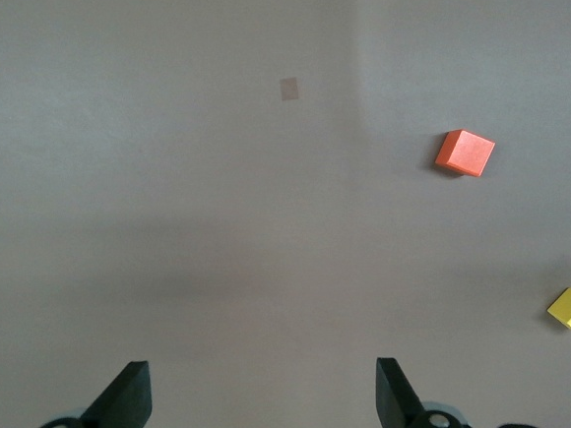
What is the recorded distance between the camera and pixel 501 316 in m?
0.580

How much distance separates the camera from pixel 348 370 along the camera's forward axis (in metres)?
0.604

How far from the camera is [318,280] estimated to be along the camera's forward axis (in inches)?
22.97

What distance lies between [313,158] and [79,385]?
53.7 cm

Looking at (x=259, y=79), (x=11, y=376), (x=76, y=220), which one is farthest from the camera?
(x=11, y=376)

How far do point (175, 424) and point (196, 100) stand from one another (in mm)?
527

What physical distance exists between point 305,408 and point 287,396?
0.121ft

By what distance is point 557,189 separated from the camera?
1.794 ft

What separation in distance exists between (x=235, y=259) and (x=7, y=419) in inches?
19.44

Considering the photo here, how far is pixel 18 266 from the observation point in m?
0.602

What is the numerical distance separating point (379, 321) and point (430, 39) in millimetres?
416

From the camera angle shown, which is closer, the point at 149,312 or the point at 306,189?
the point at 306,189

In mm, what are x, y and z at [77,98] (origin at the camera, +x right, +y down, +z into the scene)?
(-303, -167, 558)

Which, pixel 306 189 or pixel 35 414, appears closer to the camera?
pixel 306 189

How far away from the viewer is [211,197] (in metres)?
0.571

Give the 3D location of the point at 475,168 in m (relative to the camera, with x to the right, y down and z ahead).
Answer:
(0.250, -0.060, 0.500)

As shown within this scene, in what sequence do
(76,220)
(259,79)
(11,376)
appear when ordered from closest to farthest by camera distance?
(259,79) → (76,220) → (11,376)

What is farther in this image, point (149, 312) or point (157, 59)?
point (149, 312)

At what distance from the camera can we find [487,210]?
55.6 cm

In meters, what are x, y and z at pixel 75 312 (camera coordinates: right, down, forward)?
(-0.338, 0.159, 0.610)

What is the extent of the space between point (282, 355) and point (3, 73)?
59.2cm

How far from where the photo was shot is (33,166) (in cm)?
57.6

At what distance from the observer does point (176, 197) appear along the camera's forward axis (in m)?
0.574
